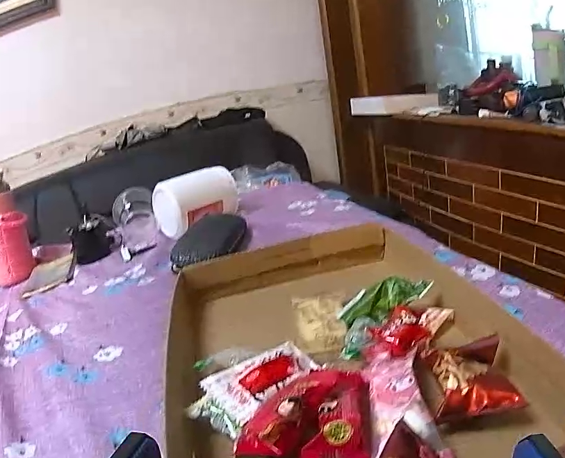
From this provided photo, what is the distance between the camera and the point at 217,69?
180.7 centimetres

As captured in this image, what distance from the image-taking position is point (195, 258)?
0.449 m

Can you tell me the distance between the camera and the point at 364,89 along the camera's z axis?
4.974 feet

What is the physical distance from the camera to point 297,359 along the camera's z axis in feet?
0.865

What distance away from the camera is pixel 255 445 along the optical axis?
0.613 ft

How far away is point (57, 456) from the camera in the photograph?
0.228 meters

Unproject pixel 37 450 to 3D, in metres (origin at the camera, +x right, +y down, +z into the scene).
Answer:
(-0.180, 0.143, 0.235)

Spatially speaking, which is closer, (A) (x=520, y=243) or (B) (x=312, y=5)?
(A) (x=520, y=243)

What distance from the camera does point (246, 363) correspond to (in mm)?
252

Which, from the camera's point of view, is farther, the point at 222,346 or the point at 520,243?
the point at 520,243

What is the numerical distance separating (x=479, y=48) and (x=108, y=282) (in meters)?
1.214

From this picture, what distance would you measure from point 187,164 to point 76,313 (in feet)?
4.117

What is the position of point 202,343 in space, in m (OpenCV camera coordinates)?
(-0.066, 0.090, 0.334)

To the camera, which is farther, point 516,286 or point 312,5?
point 312,5

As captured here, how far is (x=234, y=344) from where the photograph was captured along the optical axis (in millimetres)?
324

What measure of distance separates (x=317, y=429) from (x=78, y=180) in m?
1.582

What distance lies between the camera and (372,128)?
4.984 feet

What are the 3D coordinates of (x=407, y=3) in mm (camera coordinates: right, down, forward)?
(428, -871, 1402)

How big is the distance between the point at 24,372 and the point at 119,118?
61.94 inches

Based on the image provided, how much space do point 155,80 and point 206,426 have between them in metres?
1.758

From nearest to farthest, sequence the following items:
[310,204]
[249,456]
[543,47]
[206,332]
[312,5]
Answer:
[249,456]
[206,332]
[310,204]
[543,47]
[312,5]

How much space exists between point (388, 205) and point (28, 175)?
146.3 centimetres

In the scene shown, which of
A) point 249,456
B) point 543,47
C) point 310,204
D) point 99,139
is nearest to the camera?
point 249,456
